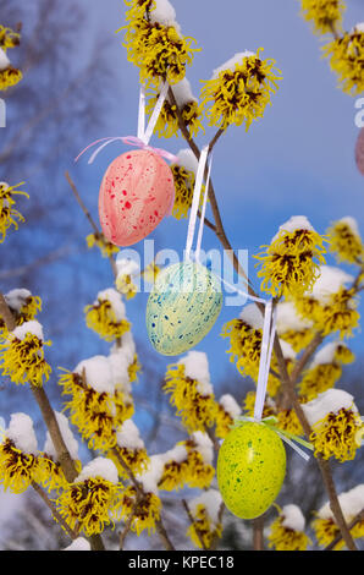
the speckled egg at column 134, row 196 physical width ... 4.4 centimetres.
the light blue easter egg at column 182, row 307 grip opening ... 4.2 centimetres.
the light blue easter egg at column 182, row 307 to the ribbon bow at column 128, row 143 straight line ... 10.7 centimetres.
